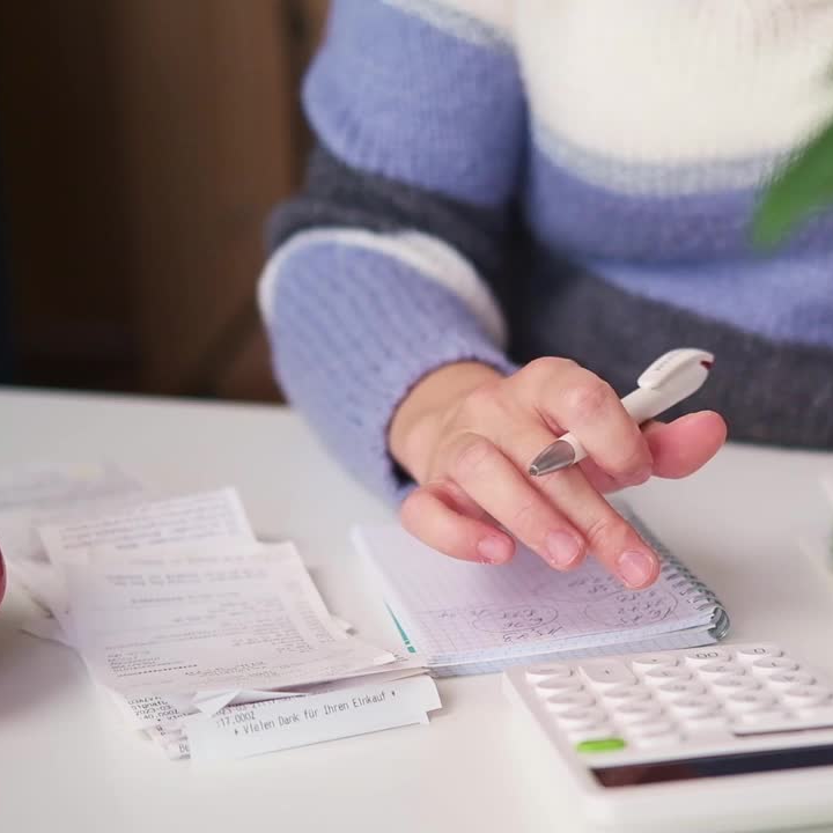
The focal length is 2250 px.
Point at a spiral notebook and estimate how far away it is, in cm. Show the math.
Position in the image: (531, 605)
Edge pixels: (383, 594), (729, 623)
Apparent size = √((729 - 383)² + (623 - 594)²) = 347 px
Actual size ≈ 12.5 cm
Distance from the camera = focal length × actual size / apparent size = 2250 × 12.5 / 347 = 81.1 cm
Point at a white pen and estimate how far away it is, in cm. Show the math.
Position in the image: (639, 402)
Edge pixels: (532, 474), (709, 354)
Apparent size = √((709 - 532)² + (474 - 354)²) = 214 px
Actual size ≈ 8.1 cm
Distance from the camera = focal length × actual size / apparent size = 2250 × 8.1 / 214 = 85.2 cm
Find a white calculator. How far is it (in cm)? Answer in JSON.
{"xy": [709, 742], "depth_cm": 69.2}
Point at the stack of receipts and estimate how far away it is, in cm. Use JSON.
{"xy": [194, 618], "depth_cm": 79.7}
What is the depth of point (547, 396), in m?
0.847
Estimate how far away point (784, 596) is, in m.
0.848
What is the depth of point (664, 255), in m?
1.097
